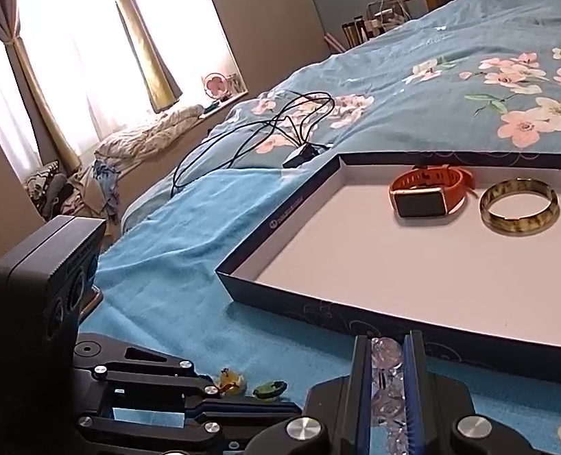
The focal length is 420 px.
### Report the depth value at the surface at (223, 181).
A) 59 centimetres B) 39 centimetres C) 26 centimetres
A)

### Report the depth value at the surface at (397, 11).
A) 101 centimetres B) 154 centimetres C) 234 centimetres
C)

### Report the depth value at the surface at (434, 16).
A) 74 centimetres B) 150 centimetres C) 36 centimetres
B)

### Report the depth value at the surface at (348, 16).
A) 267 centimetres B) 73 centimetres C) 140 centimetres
A)

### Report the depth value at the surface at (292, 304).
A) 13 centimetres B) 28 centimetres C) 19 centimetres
B)

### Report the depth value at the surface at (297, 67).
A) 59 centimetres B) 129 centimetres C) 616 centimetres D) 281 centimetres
D)

